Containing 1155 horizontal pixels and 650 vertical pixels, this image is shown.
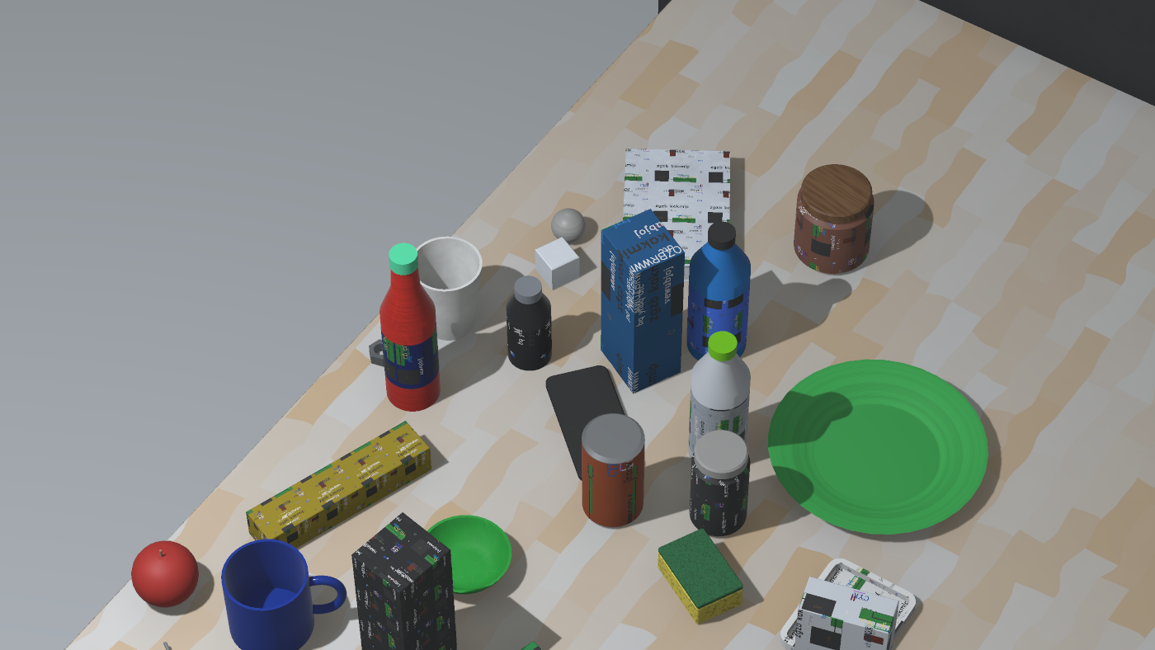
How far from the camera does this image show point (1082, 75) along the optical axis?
359.6 centimetres

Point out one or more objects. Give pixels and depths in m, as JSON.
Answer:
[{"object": "cup", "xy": [450, 283], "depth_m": 3.346}, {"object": "jar", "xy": [833, 219], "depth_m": 3.321}]

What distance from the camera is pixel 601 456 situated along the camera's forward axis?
307.9 cm

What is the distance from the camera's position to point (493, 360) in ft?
10.882

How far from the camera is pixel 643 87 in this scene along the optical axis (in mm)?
3586

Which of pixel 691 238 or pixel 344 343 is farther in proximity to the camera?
pixel 344 343

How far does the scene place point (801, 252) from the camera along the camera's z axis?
11.123 ft

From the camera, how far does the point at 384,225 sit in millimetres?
4548

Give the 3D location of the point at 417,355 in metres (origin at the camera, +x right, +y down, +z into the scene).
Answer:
(-0.172, 0.033, 3.199)

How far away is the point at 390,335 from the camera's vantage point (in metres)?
3.178

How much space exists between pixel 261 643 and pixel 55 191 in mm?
1710

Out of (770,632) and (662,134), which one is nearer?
(770,632)

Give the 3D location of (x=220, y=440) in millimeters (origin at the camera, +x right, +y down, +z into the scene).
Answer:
(-515, 167, 4285)

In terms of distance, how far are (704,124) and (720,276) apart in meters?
0.390

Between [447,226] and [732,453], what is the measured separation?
1531 mm

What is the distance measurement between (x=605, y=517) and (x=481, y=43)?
178.2 centimetres

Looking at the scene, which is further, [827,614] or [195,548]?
[195,548]

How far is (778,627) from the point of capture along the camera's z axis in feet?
10.132
